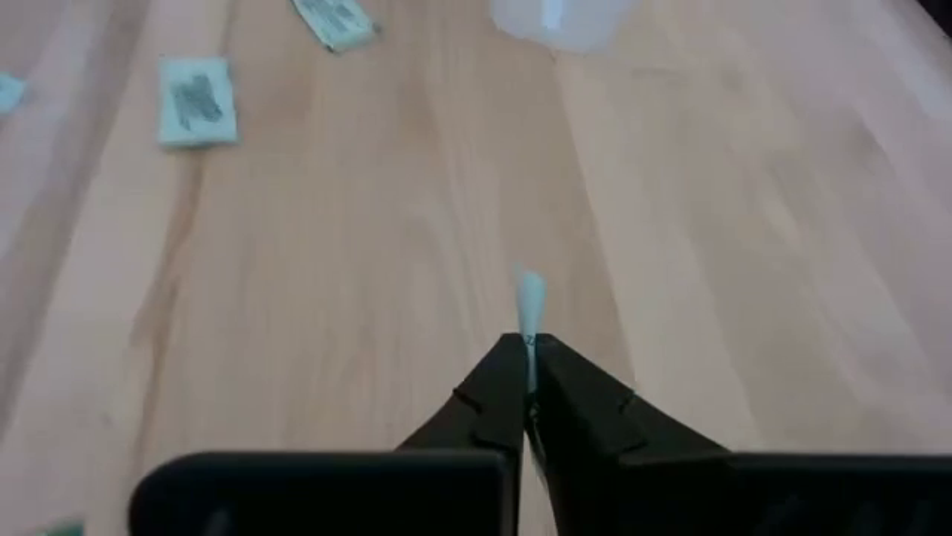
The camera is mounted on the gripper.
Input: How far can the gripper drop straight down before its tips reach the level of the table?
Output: 3.5 inches.
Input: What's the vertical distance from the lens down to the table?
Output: 7.5 inches.
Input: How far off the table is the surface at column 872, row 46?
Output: 0.0 inches.
